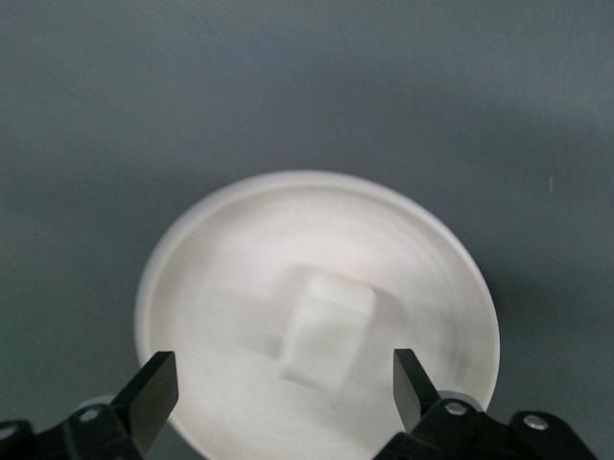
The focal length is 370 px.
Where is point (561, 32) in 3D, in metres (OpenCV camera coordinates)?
(0.124, -0.100, 0.181)

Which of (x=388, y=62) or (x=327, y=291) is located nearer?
(x=388, y=62)

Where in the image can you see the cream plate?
(241, 241)

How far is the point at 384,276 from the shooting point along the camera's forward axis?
214 millimetres

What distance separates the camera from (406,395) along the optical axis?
5.17 inches

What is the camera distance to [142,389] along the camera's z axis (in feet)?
0.401

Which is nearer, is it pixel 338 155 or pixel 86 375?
pixel 338 155

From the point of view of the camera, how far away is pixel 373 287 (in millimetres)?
216

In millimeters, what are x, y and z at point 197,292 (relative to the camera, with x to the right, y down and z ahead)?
(-69, 36, 225)

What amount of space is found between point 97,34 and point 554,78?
0.812ft

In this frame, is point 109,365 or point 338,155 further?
point 109,365

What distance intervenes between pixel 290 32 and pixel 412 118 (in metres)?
0.079

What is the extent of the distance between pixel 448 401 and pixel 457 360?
0.363ft

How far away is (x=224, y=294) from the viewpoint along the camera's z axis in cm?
22.8

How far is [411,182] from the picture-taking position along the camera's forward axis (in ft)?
0.676

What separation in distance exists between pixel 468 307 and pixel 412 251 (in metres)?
0.042

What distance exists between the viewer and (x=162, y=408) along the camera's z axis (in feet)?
0.450

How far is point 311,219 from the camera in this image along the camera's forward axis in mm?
209
